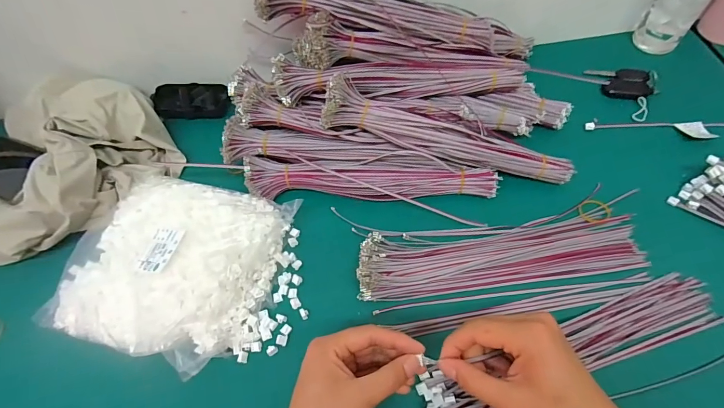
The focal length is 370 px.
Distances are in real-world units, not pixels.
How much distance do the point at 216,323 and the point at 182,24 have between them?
16.65 inches

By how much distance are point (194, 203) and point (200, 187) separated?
0.022 m

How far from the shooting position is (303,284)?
0.408 metres

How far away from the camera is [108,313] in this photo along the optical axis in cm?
37.2

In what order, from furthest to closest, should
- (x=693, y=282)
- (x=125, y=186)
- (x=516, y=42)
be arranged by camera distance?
(x=516, y=42)
(x=125, y=186)
(x=693, y=282)

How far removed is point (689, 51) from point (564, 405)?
1.874ft

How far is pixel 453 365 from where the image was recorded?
0.920ft

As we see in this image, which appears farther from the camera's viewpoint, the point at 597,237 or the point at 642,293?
the point at 597,237

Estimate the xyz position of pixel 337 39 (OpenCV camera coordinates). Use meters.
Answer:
(-0.027, -0.185, 0.422)

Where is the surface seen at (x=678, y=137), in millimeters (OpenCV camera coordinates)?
(394, -82, 458)

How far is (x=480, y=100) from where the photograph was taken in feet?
1.539

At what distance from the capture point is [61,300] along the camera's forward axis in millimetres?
382

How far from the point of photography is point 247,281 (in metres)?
0.390

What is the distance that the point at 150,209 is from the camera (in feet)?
1.401

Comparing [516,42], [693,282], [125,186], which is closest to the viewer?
[693,282]

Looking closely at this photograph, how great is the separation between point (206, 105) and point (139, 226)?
0.219m

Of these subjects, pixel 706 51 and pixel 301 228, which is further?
pixel 706 51

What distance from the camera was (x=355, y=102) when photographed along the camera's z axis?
0.409 meters

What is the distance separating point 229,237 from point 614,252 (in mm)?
408

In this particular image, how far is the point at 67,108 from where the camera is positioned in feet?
1.561

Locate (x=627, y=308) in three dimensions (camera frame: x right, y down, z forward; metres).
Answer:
(0.259, 0.102, 0.359)

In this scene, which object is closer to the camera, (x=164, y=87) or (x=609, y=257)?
(x=609, y=257)

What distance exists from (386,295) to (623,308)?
23.1cm
